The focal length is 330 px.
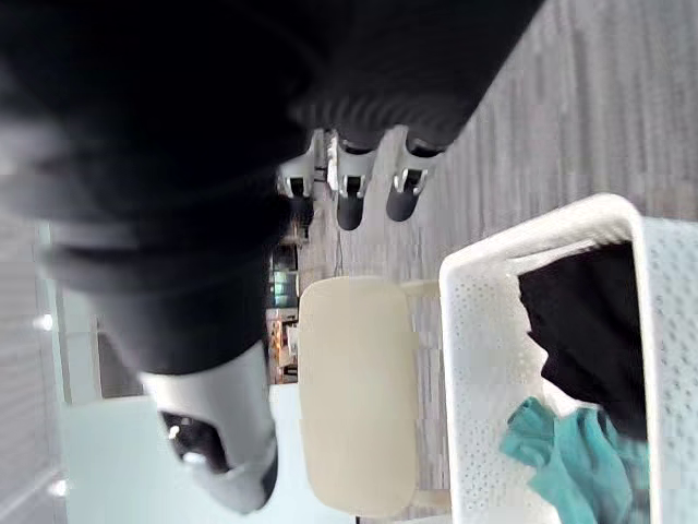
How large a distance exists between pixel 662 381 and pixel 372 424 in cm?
40.5

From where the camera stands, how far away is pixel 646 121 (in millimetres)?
661

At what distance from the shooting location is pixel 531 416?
0.392 m

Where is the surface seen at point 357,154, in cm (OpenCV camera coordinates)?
(0.8, -5.1, 14.2)

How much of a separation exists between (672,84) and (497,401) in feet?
2.304

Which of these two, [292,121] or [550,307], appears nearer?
[292,121]

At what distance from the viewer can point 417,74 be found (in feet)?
0.202

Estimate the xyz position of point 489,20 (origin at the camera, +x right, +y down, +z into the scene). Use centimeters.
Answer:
(2.5, -4.2, 5.4)

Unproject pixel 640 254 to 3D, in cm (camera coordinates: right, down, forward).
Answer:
(18.4, -1.2, 20.0)

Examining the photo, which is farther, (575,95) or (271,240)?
(575,95)

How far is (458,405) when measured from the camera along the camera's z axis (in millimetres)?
405

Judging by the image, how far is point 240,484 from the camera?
7.8 cm

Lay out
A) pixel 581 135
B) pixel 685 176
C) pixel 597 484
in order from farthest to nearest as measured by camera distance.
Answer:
pixel 581 135 → pixel 685 176 → pixel 597 484

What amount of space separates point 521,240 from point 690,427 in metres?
0.197

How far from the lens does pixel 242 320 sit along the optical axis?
0.062m

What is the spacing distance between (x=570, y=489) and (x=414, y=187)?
0.381 m

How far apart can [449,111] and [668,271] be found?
0.216 m

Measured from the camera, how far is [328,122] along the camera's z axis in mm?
68

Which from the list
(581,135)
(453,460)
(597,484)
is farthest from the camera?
(581,135)

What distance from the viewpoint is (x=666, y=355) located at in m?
0.187

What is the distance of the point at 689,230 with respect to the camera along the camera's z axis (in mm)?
204

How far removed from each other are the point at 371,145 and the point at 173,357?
11.1 centimetres

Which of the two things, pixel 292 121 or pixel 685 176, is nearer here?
pixel 292 121
